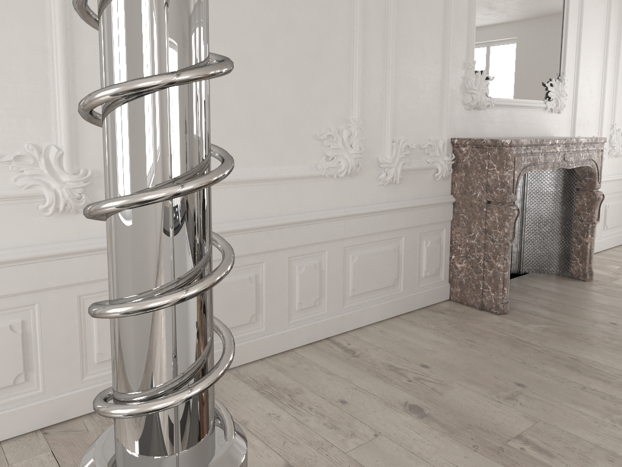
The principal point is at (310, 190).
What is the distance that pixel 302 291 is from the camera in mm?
3196

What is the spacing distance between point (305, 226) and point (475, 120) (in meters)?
1.80

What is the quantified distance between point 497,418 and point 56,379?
6.53 feet

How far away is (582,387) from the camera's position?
9.07 ft

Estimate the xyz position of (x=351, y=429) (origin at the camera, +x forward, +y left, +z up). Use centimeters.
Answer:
(236, -18, -105)

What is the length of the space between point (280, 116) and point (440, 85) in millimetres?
1420

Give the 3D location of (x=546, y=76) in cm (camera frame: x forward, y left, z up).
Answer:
(476, -209, 101)

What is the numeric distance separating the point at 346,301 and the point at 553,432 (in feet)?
4.69

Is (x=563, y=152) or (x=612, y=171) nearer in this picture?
(x=563, y=152)

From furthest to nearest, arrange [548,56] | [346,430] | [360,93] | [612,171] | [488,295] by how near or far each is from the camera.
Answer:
1. [612,171]
2. [548,56]
3. [488,295]
4. [360,93]
5. [346,430]

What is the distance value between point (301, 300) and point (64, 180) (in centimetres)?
152

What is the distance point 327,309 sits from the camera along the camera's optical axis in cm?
335

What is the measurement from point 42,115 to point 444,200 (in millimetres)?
2723

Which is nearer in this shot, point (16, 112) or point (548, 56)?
point (16, 112)

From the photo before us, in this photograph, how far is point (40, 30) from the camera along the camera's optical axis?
86.8 inches

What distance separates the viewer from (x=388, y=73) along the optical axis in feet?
11.4

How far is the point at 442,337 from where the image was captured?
134 inches

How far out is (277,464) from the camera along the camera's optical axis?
211 centimetres

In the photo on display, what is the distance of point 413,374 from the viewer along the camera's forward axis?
2.89 meters

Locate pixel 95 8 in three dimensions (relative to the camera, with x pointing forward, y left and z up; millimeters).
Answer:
(2330, 934, 788)

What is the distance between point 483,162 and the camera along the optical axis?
381cm

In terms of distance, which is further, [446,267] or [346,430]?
[446,267]

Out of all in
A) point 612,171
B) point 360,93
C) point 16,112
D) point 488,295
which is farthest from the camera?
point 612,171
